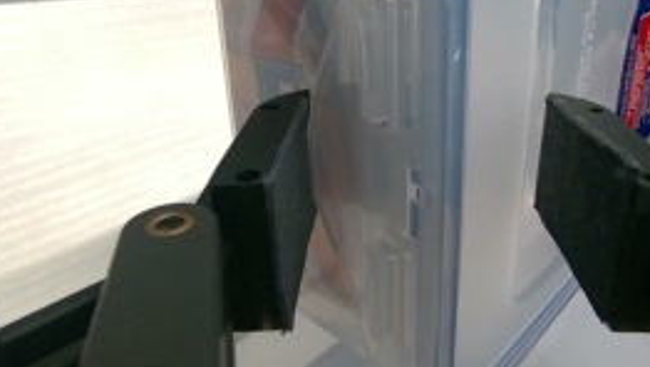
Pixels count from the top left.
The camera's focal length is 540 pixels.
[request] What's the camera's distance to the container @ (485, 97)?
A) 0.062 m B) 0.111 m
[reply] B
[request] Is the spot at pixel (447, 197) more distant from the camera than 0.068 m?
A) No B) Yes
[reply] B
[request] How far do you reckon the spot at pixel (179, 296) is from the container @ (485, 97)?
A) 0.152 m B) 0.311 m C) 0.074 m
[reply] C
[request] Estimate the camera's range to the spot at pixel (289, 164).
A) 0.045 m B) 0.095 m
[reply] B
[request] What is the distance between the camera and the spot at pixel (485, 1)?
A) 0.096 m B) 0.150 m
[reply] A
[request] Check which of the spot at pixel (643, 338) and the spot at pixel (425, 246) is farther from the camera.
A) the spot at pixel (425, 246) B) the spot at pixel (643, 338)
[reply] B
[request] distance from camera to the spot at pixel (179, 296)?
A) 0.415 m B) 0.123 m C) 0.226 m D) 0.067 m
[reply] D
